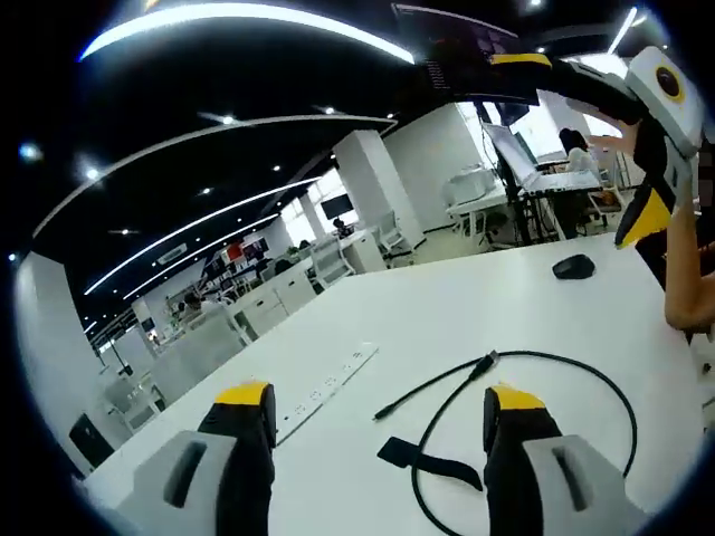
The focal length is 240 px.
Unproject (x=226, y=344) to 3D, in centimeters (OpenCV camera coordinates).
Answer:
(-63.5, 28.8, 82.7)

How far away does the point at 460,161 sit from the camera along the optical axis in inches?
156.87

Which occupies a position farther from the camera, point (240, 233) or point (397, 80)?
point (240, 233)

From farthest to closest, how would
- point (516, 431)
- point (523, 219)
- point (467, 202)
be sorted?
point (467, 202) → point (523, 219) → point (516, 431)

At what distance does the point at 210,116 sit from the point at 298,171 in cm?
307.8

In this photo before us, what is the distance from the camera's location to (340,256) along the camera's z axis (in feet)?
9.780

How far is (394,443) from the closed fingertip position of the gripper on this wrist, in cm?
20.2

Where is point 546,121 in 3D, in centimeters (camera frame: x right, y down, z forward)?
(296.3, -269.7, 260.2)

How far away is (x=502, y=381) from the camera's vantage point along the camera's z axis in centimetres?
26.3

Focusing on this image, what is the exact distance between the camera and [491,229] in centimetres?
221.1

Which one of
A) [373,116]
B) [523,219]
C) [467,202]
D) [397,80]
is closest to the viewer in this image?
[523,219]

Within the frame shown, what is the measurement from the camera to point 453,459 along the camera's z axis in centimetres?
19.0

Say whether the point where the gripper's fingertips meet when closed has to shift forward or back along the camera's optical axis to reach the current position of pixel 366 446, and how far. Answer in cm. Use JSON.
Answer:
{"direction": "forward", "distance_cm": 12.9}

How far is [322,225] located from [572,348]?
5400 millimetres

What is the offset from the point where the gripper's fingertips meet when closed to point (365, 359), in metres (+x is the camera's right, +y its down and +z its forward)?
(-0.018, 0.116, 0.335)

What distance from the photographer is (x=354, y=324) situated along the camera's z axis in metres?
0.638

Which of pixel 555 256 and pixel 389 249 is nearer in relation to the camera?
pixel 555 256

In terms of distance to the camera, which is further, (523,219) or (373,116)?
(373,116)

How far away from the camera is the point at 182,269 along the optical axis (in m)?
4.744

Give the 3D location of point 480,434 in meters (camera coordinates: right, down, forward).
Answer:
(0.119, 0.180, 0.204)

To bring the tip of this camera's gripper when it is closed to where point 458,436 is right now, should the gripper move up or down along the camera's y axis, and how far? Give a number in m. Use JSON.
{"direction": "down", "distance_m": 0.136}

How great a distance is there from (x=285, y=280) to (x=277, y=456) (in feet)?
7.641

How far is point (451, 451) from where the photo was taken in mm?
201

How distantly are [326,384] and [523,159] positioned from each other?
3.035 feet

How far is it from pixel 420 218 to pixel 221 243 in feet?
16.374

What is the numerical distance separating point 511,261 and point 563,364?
39.9 centimetres

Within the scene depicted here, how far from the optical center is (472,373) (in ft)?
0.966
